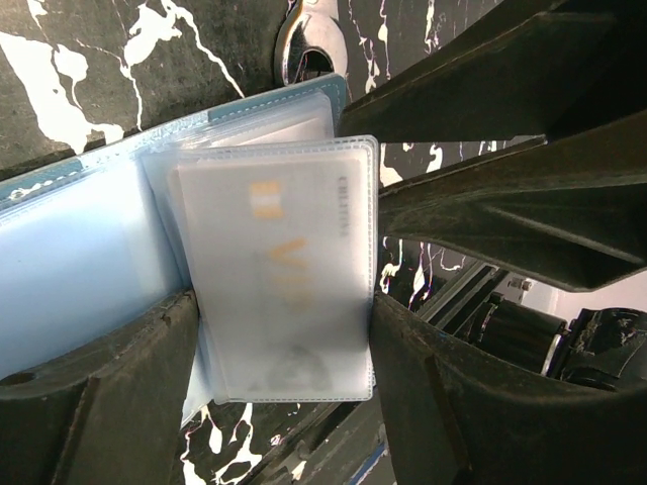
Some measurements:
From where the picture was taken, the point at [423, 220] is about 130 mm away.
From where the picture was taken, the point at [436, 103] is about 139 mm away.
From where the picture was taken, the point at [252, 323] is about 140 mm away.
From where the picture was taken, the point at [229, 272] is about 131 mm away.
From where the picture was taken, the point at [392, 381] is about 115 mm away.
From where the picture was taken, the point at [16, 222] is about 92 mm away.
